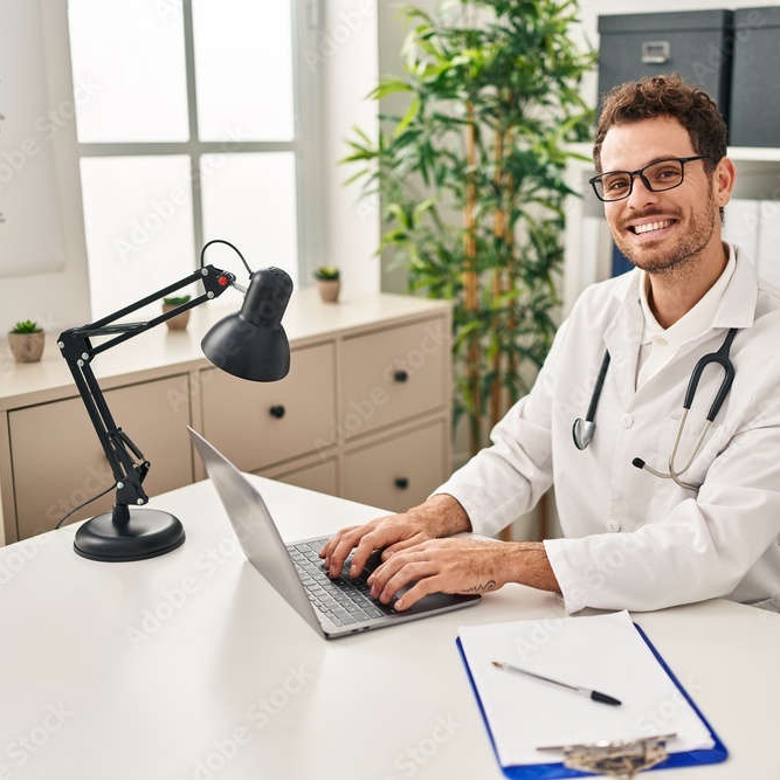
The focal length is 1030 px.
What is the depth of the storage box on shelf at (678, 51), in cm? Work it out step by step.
Edge pixels: (597, 63), (731, 63)
Actual size across the view ≈ 34.2 cm
Size in pixels = 731 - 597 = 134 px
Depth = focal length × actual size / size in pixels = 1030 × 34.2 / 134 = 262.9 cm
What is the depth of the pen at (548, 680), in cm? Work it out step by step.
Edge pixels: (491, 661), (622, 704)
Actual size across the view ≈ 15.5 cm
Size in pixels = √((622 - 491)² + (704 - 661)²) = 138 px
Depth = focal length × actual size / size in pixels = 1030 × 15.5 / 138 = 115.7 cm
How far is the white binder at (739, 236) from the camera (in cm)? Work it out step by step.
Edge pixels: (755, 201), (752, 264)
Actual size across the view ≈ 16.2 cm
Size in pixels = √((755 - 752)² + (264 - 201)²) = 63 px
Depth = focal length × actual size / size in pixels = 1030 × 16.2 / 63 = 264.9 cm
